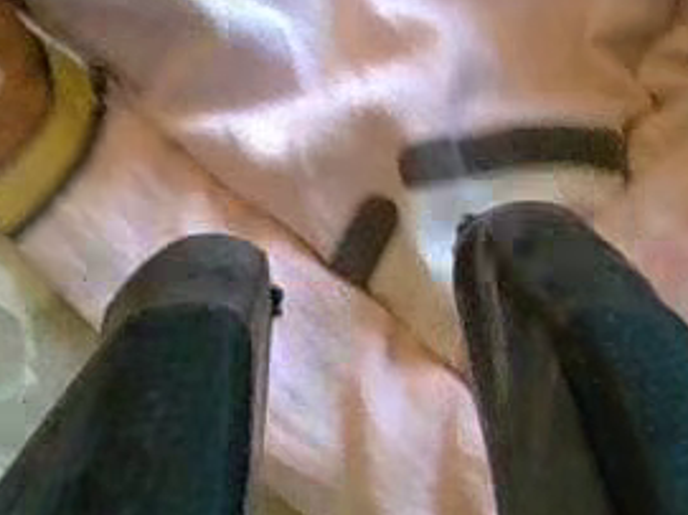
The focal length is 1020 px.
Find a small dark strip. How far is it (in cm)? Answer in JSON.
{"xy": [529, 145], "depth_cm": 22.6}
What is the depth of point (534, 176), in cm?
22.3
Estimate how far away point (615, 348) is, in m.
0.068
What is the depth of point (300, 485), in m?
0.211
